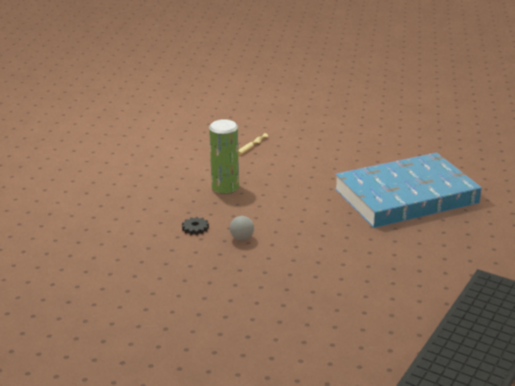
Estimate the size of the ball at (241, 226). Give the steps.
Real size ≈ 4.1 cm
Edge pixels: (241, 216), (241, 240)
Apparent size = 240 - 216 = 24 px
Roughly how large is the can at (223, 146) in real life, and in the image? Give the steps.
Real size ≈ 14.0 cm
Edge pixels: (223, 120), (225, 194)
Apparent size = √((225 - 223)² + (194 - 120)²) = 74 px
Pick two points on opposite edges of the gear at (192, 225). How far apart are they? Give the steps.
Real size ≈ 4.7 cm
Edge pixels: (182, 225), (208, 225)
Apparent size = 208 - 182 = 26 px
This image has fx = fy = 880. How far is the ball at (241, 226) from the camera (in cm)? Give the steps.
Depth = focal length · real size / apparent size = 880 · 4.1 / 24 = 150.3 cm
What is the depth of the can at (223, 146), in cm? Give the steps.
Depth = focal length · real size / apparent size = 880 · 14.0 / 74 = 166.5 cm
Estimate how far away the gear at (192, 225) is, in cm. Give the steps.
Depth = focal length · real size / apparent size = 880 · 4.7 / 26 = 159.1 cm
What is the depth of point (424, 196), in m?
1.58
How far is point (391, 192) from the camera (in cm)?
159.2
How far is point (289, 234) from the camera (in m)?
1.53
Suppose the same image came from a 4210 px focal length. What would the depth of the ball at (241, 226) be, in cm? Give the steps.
Depth = focal length · real size / apparent size = 4210 · 4.1 / 24 = 719.2 cm
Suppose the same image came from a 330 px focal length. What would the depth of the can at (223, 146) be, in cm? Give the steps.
Depth = focal length · real size / apparent size = 330 · 14.0 / 74 = 62.4 cm
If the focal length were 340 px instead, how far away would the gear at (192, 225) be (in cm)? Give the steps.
Depth = focal length · real size / apparent size = 340 · 4.7 / 26 = 61.5 cm
